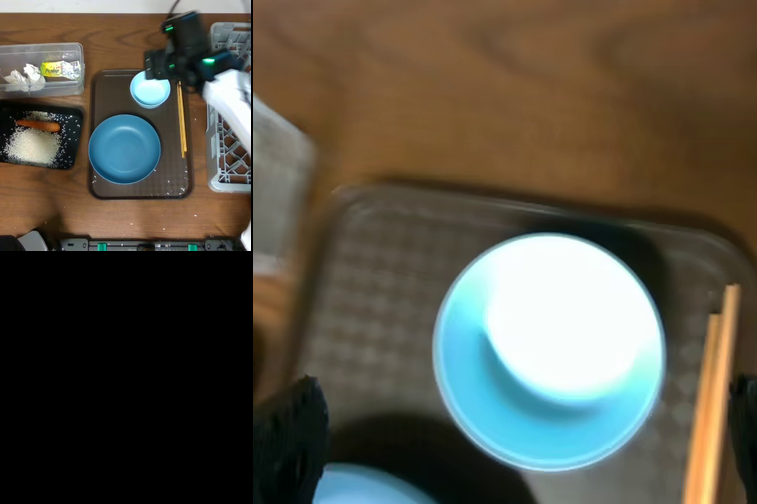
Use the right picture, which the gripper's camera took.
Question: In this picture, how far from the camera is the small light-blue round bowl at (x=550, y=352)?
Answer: 0.278 m

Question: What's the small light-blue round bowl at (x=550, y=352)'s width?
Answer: 0.123 m

